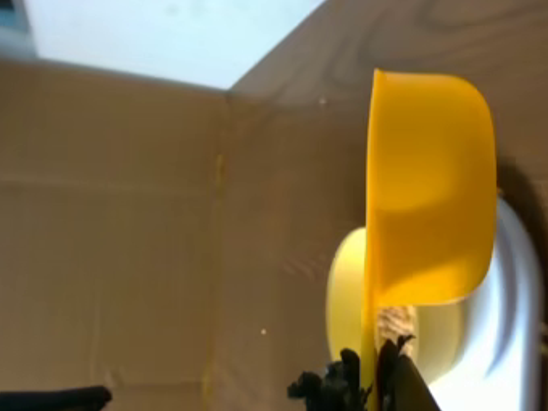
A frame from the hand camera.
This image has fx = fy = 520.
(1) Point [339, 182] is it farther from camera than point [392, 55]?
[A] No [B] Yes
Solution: B
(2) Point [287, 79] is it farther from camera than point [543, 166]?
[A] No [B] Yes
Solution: B
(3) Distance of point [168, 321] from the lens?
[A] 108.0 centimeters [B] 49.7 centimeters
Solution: A
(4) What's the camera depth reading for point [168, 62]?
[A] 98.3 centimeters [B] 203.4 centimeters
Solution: A
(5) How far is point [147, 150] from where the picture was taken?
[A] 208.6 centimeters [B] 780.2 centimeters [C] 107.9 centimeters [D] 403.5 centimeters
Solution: C
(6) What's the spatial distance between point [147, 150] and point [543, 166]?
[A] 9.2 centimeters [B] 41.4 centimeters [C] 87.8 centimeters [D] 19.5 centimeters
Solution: C
